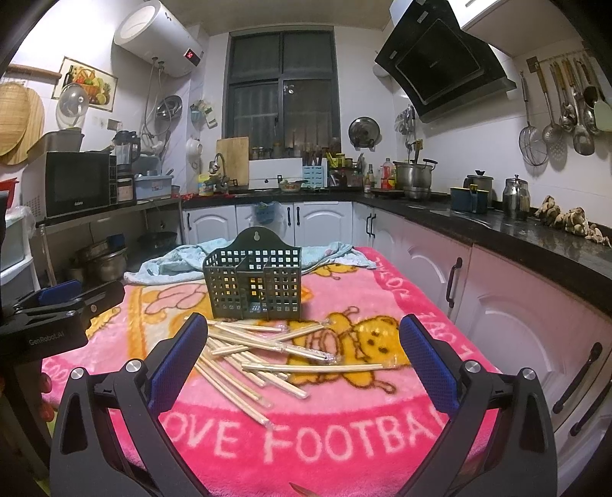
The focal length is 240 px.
Distance from the spot at column 327, row 73 to the spot at column 461, row 145? Report lengths in m. Tell me briefly.
My estimate is 1.62 m.

distance from the spot at column 311, row 298 to the spot at column 362, row 55? Report lengths in m. Tell me briefly.
I get 2.51 m.

I want the depth gap: how far behind the spot at column 461, row 145 is the spot at column 327, row 73? Report lengths in m. Tell me briefly.
That's about 0.85 m.

Which one is farther, camera-wise: the spot at column 262, row 108 or the spot at column 293, row 335? Tell me briefly.
I think the spot at column 262, row 108.

Depth estimate for the spot at column 362, row 55, please. Report lengths in m. Tell me briefly.
About 1.72 m.

Is the spot at column 311, row 298 nearer the camera than the spot at column 342, row 203, or is it the reverse? Tell me briefly.
The spot at column 311, row 298 is in front.

